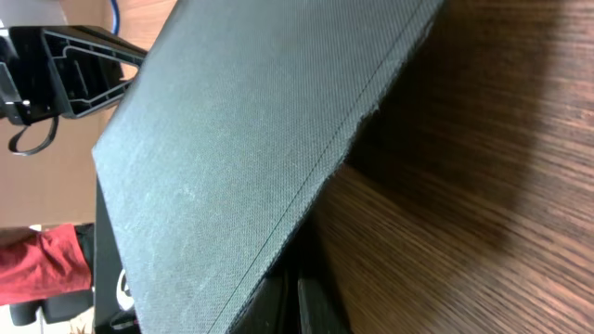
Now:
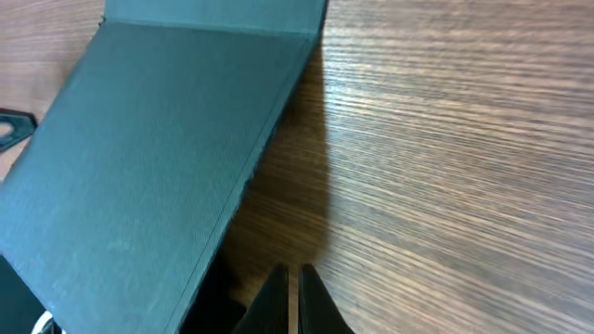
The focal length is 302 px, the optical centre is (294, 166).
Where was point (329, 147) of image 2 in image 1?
[559, 85]
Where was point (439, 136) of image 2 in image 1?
out of view
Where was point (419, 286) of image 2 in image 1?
out of view
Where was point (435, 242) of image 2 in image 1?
out of view
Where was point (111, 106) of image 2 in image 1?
[223, 22]
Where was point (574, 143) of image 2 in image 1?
out of view
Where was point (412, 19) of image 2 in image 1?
out of view
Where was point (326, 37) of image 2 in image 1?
out of view
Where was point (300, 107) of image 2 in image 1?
[507, 14]
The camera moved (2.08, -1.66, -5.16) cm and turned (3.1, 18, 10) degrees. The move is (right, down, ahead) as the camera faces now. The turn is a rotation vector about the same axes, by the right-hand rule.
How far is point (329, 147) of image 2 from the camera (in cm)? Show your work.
Same point in image 1: (559, 85)
Lens distortion: small
With the camera's turn undone = (559, 85) rotated by (-3.1, -18, -10) degrees = (410, 86)
Parallax in x = 410 - 329 = 81 px
Pixels from centre = 410 - 294 = 116 px
Depth = (focal length * move right - pixels from centre * move ahead) / parallax = (302 * 2.08 - 116 * (-5.16)) / 81 = (628.16 - (-598.56)) / 81 = 1226.72 / 81 = 15.1 cm
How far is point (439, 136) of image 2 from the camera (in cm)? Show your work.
Same point in image 1: out of view, so can't triangulate
Estimated depth ~ 12.2 cm
